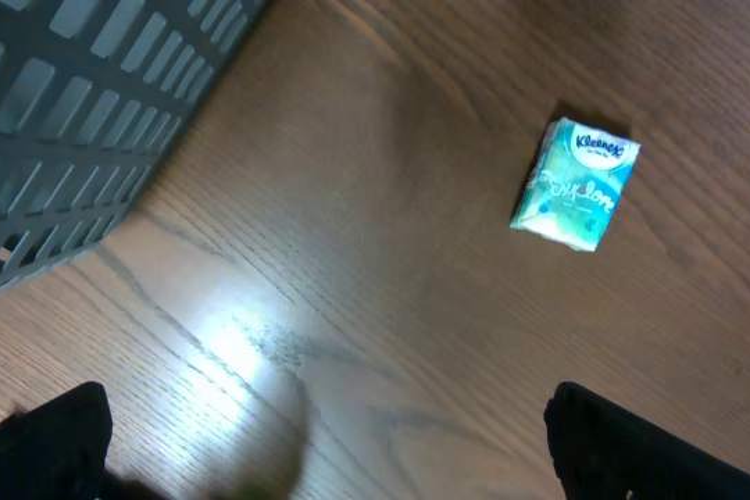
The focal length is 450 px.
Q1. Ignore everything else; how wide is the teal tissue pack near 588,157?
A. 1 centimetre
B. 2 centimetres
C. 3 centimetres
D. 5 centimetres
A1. D

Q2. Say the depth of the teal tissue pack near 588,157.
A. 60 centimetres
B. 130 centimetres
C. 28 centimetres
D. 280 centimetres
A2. C

